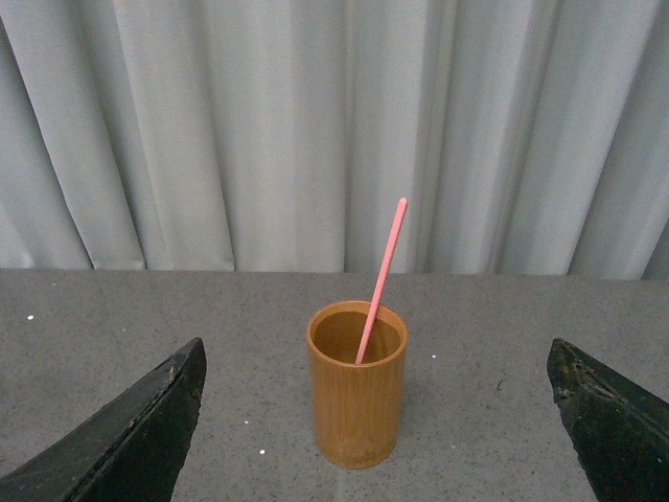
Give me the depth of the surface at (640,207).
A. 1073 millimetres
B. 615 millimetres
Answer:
B
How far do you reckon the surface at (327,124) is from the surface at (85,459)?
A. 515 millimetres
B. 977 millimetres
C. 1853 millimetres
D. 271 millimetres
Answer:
A
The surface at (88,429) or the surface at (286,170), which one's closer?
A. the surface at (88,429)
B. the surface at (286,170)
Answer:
A
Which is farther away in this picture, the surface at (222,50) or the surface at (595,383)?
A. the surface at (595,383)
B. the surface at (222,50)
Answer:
B
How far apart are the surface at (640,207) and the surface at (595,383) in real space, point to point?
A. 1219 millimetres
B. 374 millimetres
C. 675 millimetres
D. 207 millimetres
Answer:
C
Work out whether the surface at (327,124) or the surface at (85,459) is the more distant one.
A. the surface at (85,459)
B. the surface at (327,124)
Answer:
B
